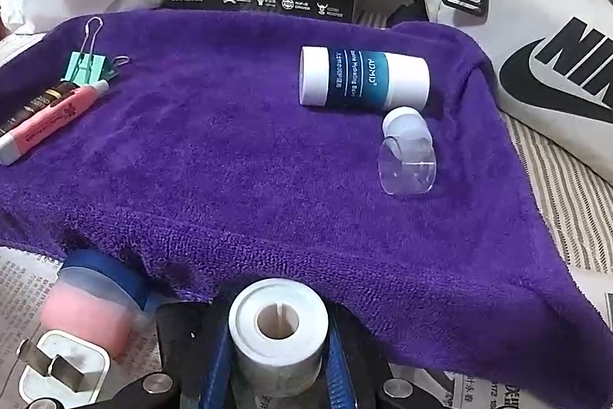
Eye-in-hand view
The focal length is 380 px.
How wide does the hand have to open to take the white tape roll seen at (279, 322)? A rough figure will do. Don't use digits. Twenty-five millimetres
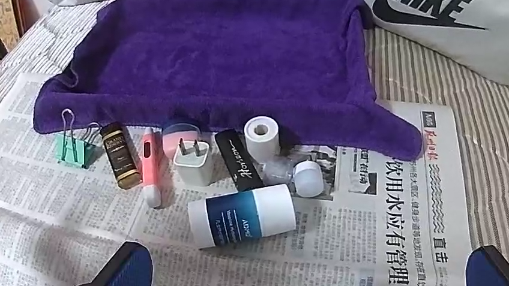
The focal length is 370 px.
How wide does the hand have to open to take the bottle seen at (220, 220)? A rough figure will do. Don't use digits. Thirty-four millimetres
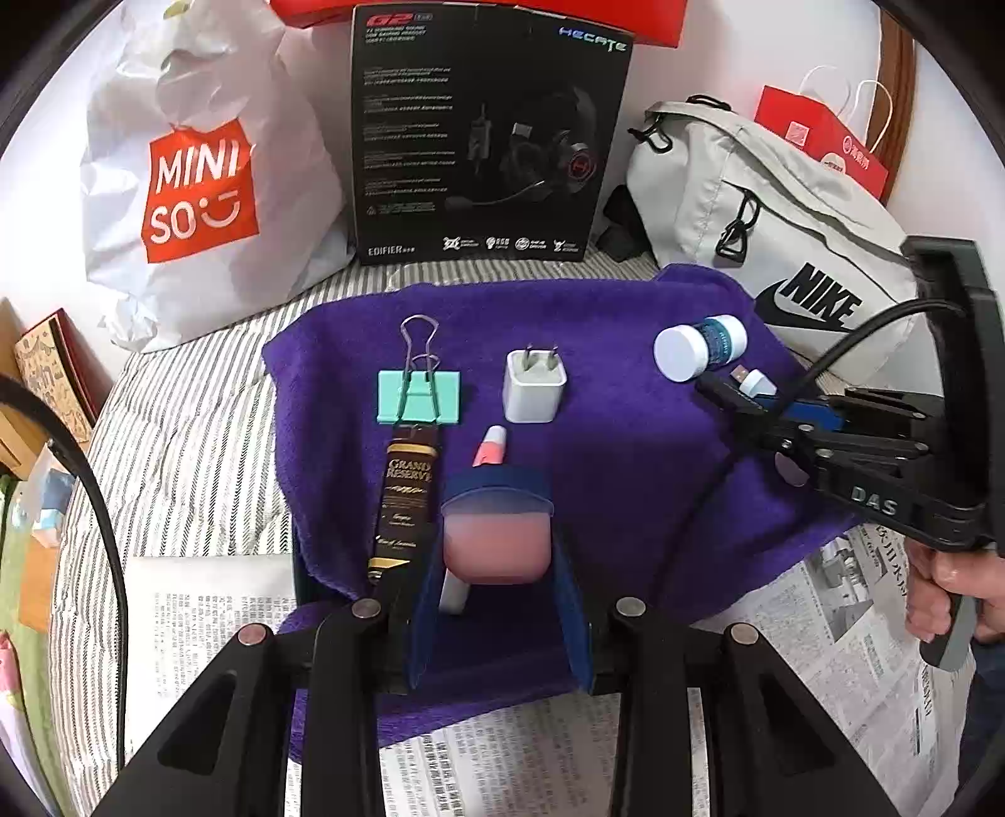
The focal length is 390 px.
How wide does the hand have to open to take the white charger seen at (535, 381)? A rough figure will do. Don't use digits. Thirty millimetres
